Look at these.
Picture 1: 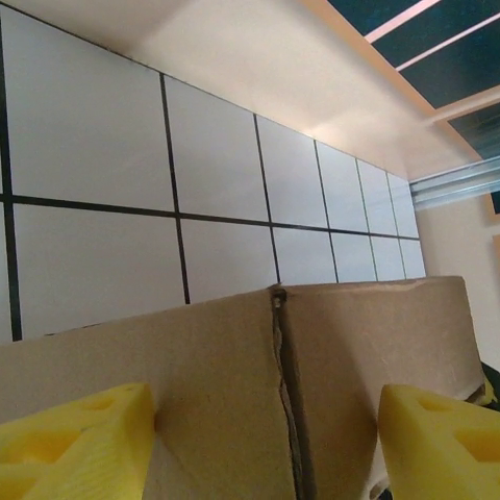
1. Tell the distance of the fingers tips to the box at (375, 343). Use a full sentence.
The Euclidean distance from the gripper fingertips to the box at (375, 343) is 1.3 in.
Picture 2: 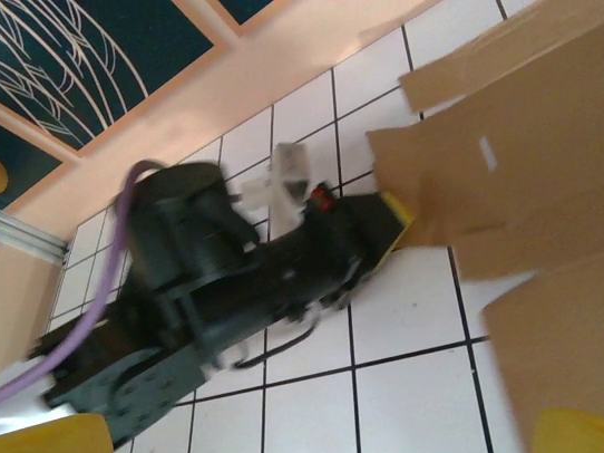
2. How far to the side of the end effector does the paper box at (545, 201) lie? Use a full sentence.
The left/right displacement of the paper box at (545, 201) relative to the tool tip is 7.0 in right.
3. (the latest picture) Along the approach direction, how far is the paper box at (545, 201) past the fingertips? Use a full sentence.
The approach-axis offset between the TCP and the paper box at (545, 201) is 10.1 in.
